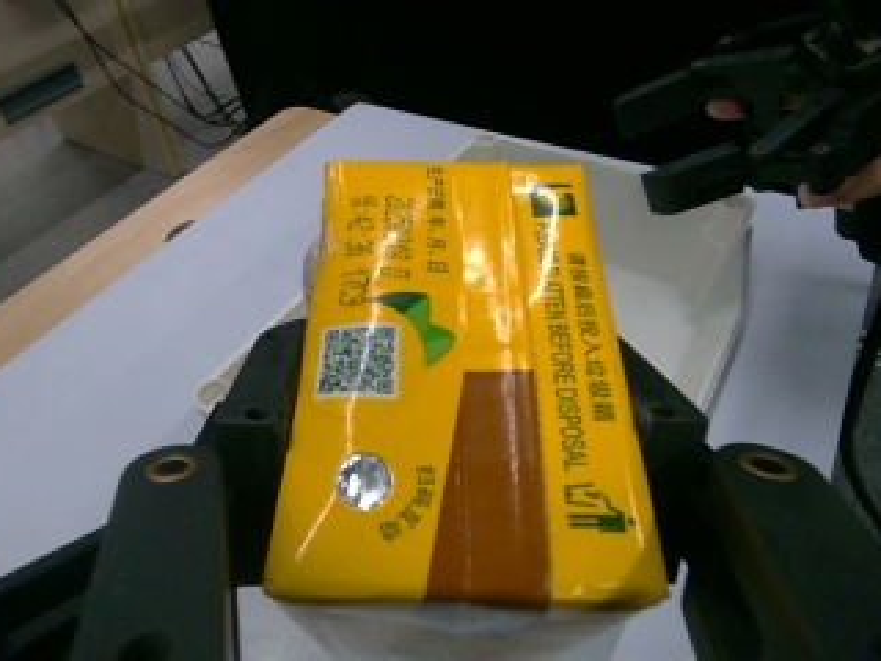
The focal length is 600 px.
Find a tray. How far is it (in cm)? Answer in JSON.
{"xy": [722, 260], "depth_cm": 36.0}
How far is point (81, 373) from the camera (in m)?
0.416
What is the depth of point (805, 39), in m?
0.280
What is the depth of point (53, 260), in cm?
147.4
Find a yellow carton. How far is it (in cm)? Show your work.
Pixel: (463, 384)
Opposite edges: (300, 380), (625, 388)
Size in the image = sqrt((625 - 300)^2 + (388 - 380)^2) = 325 px
True size: about 4.2 cm
Depth = focal length * true size / size in the image = 600 * 4.2 / 325 = 7.8 cm
